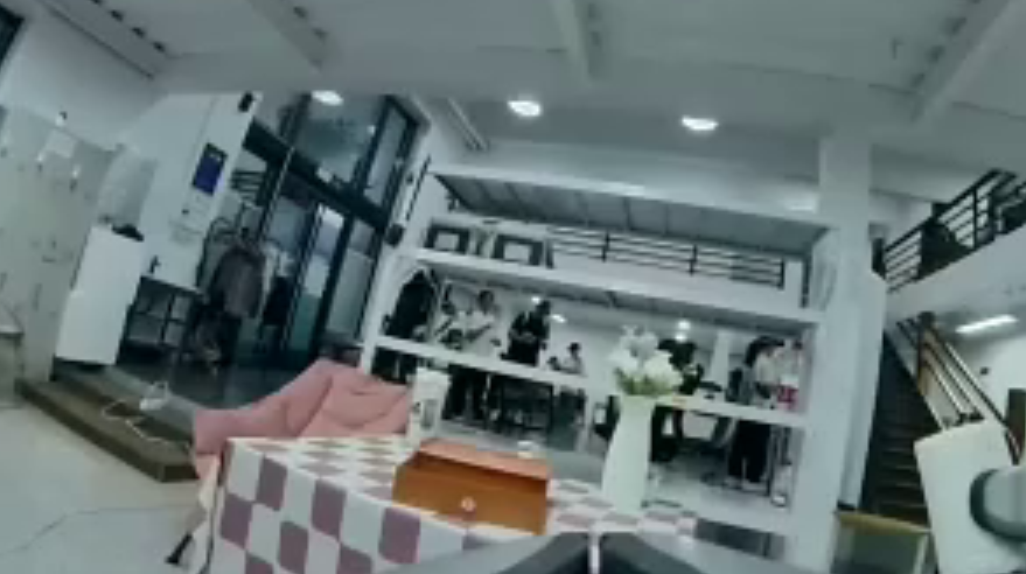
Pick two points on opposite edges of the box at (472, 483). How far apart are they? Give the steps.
Actual size ≈ 23.3 cm
Endpoints: (400, 469), (548, 499)
Apparent size = √((548 - 400)² + (499 - 469)²) = 151 px
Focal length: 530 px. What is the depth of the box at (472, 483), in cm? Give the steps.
Distance from the camera = focal length × actual size / apparent size = 530 × 23.3 / 151 = 81.8 cm
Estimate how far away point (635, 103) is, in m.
3.048
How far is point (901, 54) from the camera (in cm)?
241.8
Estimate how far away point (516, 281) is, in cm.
251.1
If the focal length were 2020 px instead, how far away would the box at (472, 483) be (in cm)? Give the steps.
Distance from the camera = focal length × actual size / apparent size = 2020 × 23.3 / 151 = 311.7 cm
